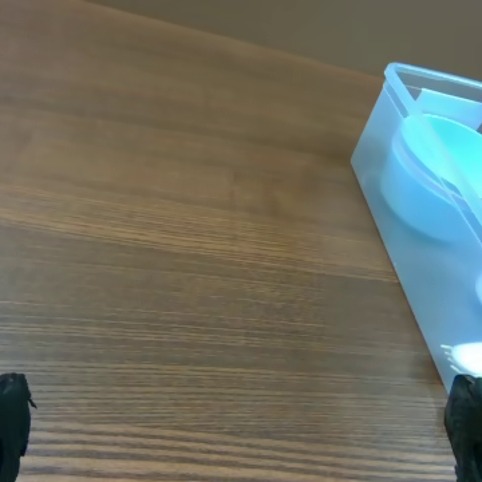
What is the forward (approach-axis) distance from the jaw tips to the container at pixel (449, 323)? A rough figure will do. 6 inches
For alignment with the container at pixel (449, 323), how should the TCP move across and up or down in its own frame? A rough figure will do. right: 5 inches, then down: 4 inches
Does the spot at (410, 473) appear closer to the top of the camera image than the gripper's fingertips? no
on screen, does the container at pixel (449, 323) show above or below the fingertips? above
